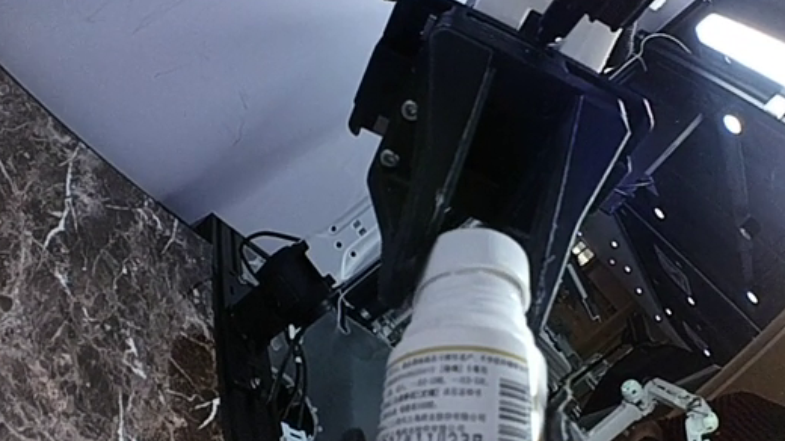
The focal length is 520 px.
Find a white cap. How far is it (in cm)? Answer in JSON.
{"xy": [462, 249], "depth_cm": 11.6}
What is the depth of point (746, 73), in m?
0.656
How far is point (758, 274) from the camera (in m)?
3.995
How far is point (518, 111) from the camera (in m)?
0.175
